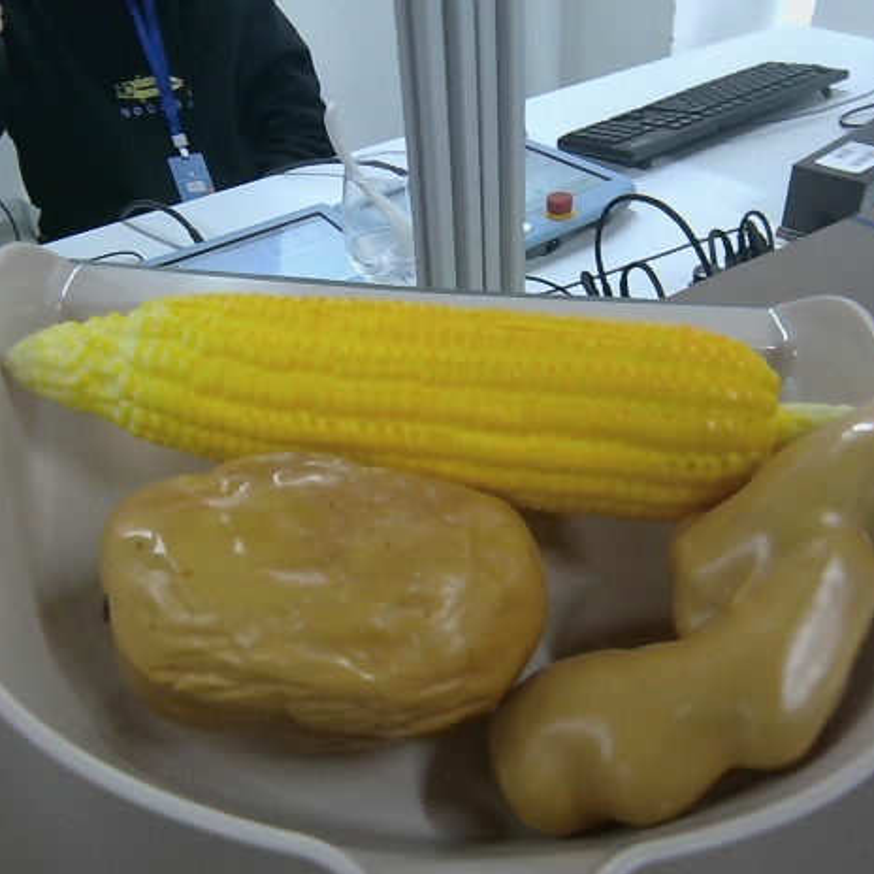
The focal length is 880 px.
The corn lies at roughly 17.6 cm from the camera.
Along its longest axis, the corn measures 17.0 cm.
